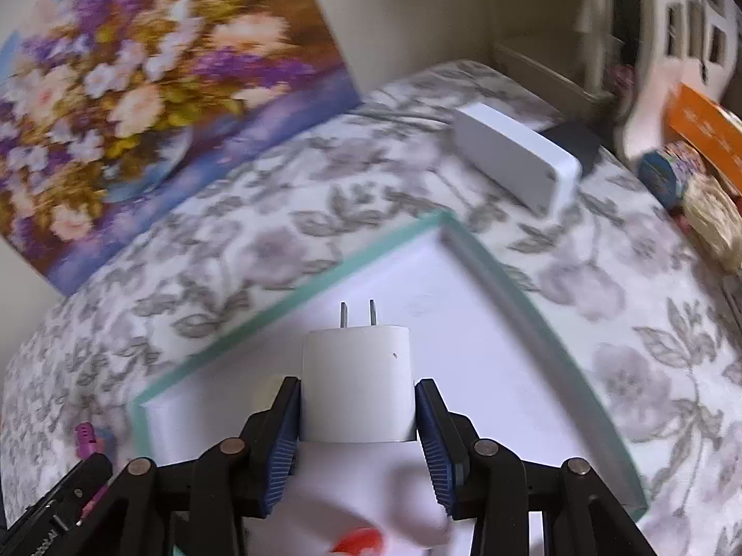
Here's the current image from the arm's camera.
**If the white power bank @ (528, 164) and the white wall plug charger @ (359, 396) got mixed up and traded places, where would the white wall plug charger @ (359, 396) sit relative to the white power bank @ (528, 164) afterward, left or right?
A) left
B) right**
B

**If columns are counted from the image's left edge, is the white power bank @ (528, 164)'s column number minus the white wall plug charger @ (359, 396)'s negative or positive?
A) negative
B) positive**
B

